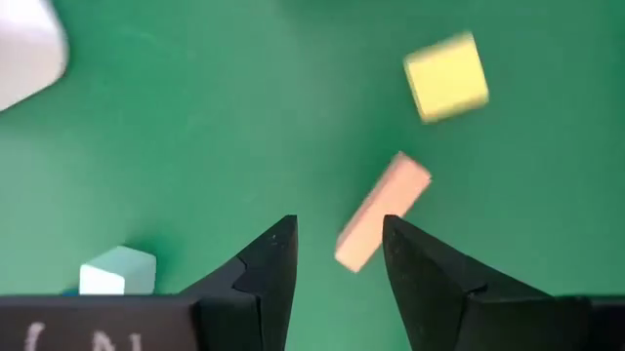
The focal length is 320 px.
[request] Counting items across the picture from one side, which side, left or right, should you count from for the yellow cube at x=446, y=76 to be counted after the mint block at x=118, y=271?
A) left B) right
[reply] A)
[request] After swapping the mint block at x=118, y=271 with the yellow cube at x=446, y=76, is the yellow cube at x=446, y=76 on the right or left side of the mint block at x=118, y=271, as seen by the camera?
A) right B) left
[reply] B)
